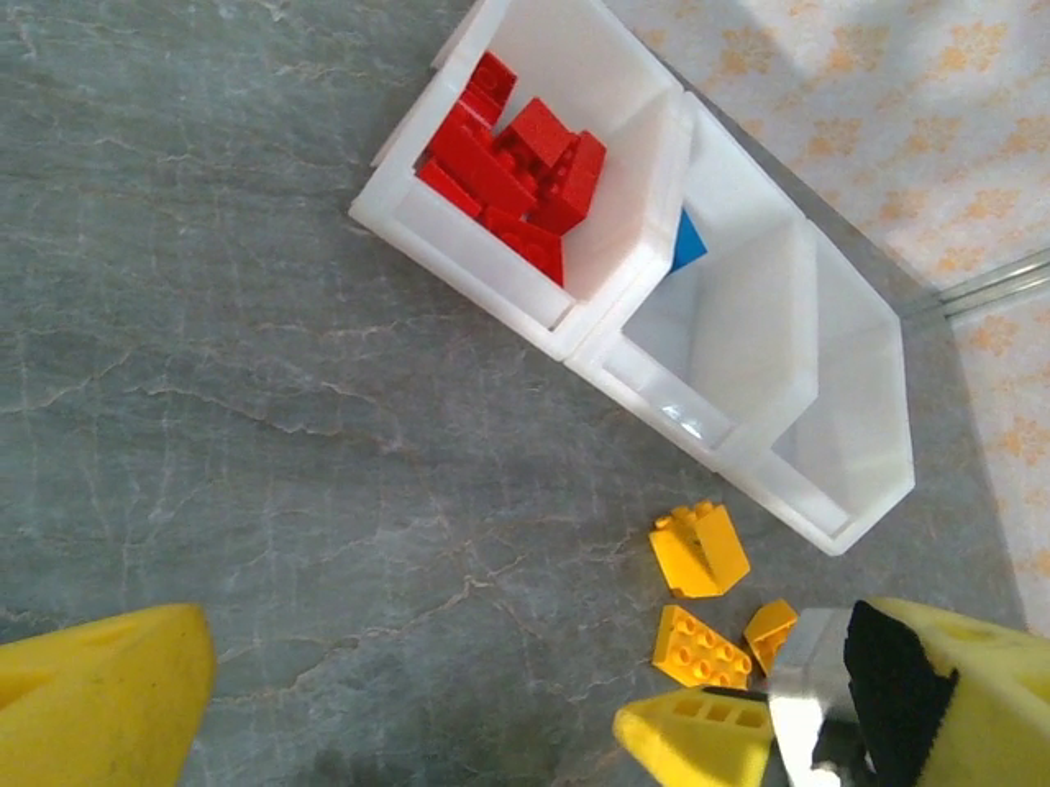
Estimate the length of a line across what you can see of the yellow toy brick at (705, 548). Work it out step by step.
True size: about 4.3 cm
Edge pixels: (662, 567), (735, 535)
Size in pixels = sqrt((735 - 662)^2 + (567 - 535)^2) = 80 px
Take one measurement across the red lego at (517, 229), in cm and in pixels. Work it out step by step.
True size: about 4.8 cm
Edge pixels: (489, 207), (561, 263)
Size in pixels = sqrt((561 - 489)^2 + (263 - 207)^2) = 91 px
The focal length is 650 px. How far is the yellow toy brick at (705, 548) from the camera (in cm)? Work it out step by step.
Depth = focal length * true size / size in pixels = 650 * 4.3 / 80 = 34.9 cm
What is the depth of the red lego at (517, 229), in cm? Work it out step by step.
Depth = focal length * true size / size in pixels = 650 * 4.8 / 91 = 34.3 cm
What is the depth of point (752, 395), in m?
0.361
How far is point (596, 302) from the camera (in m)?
0.302
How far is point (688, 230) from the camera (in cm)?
41.5
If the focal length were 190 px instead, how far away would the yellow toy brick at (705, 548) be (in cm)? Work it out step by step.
Depth = focal length * true size / size in pixels = 190 * 4.3 / 80 = 10.2 cm
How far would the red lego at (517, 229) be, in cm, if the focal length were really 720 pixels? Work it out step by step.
Depth = focal length * true size / size in pixels = 720 * 4.8 / 91 = 38.0 cm
